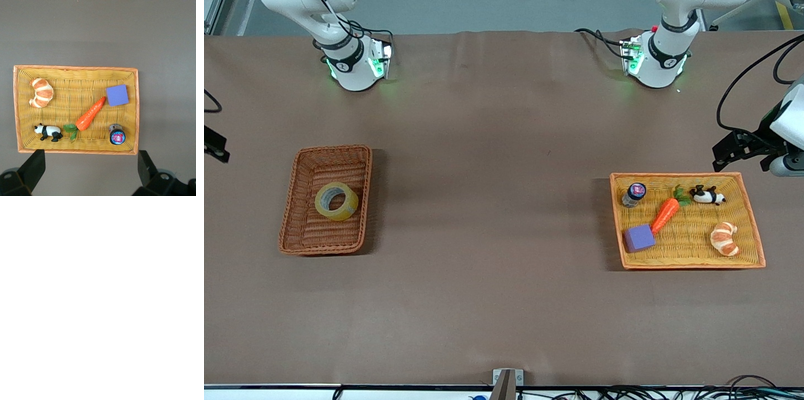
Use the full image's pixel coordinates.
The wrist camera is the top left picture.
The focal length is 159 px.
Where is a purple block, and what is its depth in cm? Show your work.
Pixel: (117, 95)
Opposite edges: (107, 97), (127, 93)
Span in pixels = sqrt((127 - 107)^2 + (97 - 93)^2) = 20 px
Physical span: about 6.6 cm
Depth = focal length * physical span / span in pixels = 159 * 6.6 / 20 = 52.5 cm
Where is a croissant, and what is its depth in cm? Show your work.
Pixel: (41, 92)
Opposite edges: (41, 107), (42, 78)
Span in pixels = sqrt((42 - 41)^2 + (107 - 78)^2) = 29 px
Physical span: about 9.6 cm
Depth = focal length * physical span / span in pixels = 159 * 9.6 / 29 = 52.6 cm
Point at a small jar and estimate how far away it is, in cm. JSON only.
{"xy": [117, 134], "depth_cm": 48.7}
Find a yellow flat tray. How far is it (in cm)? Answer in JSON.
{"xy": [75, 81], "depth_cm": 55.7}
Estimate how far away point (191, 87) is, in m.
0.57
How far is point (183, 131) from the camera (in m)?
0.58
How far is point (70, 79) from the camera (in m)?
0.56
